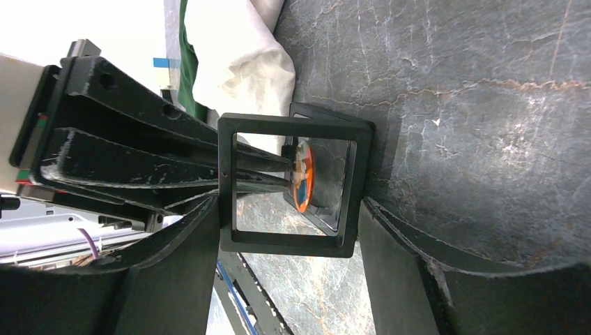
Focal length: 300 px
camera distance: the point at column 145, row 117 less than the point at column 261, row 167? Yes
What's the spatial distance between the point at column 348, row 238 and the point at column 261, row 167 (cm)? 6.8 cm
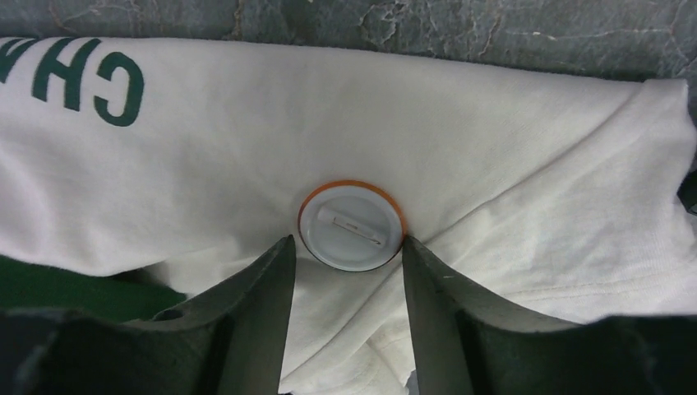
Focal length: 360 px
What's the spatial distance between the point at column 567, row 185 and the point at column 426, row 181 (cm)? 4.5 cm
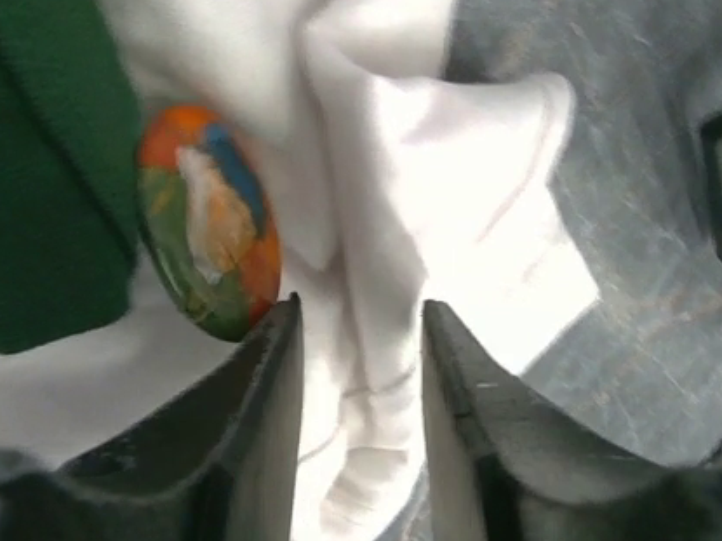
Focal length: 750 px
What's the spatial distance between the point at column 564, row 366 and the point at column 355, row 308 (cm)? 12.0 cm
